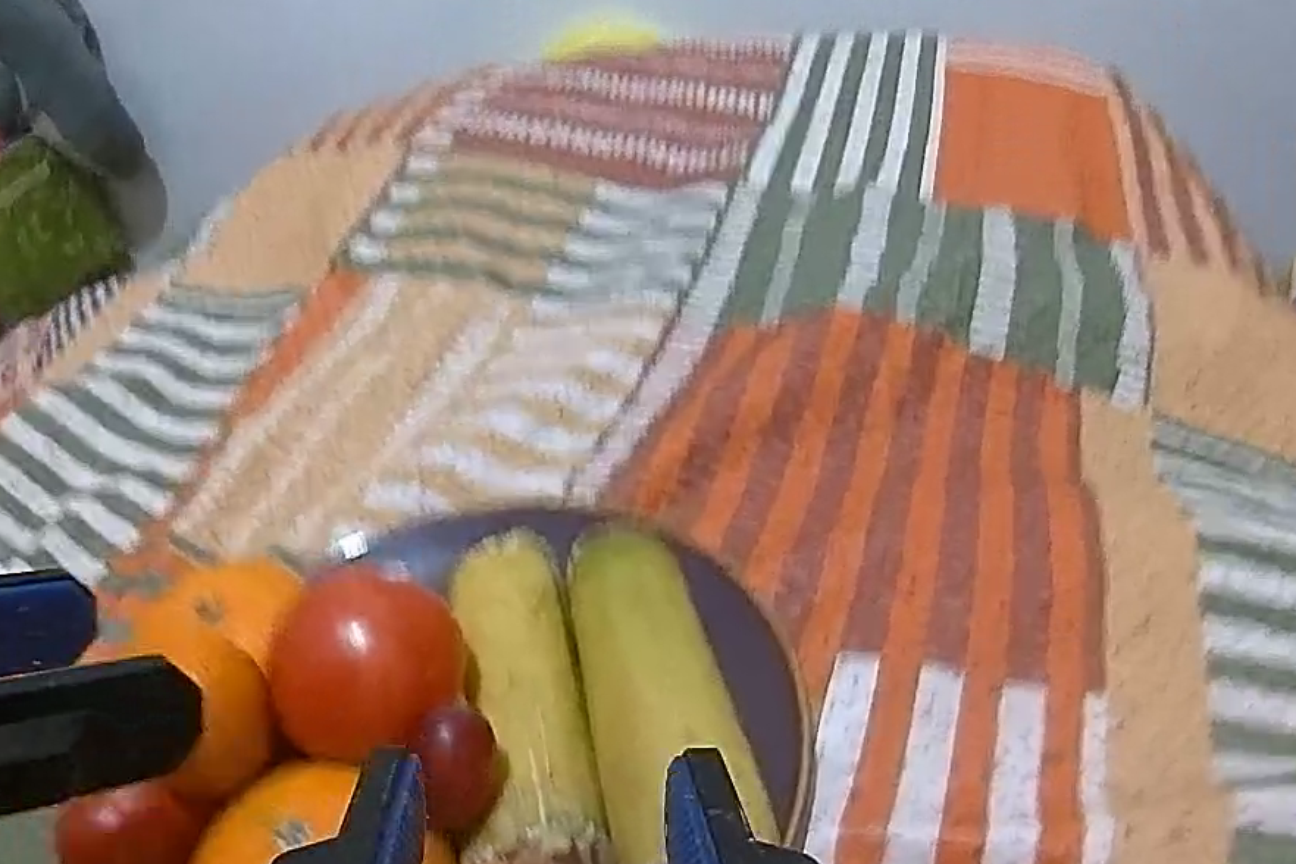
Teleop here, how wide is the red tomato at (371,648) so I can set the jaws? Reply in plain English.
Something like 48mm.
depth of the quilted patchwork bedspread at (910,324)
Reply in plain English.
Roughly 344mm.
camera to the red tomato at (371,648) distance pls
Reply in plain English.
Around 200mm.
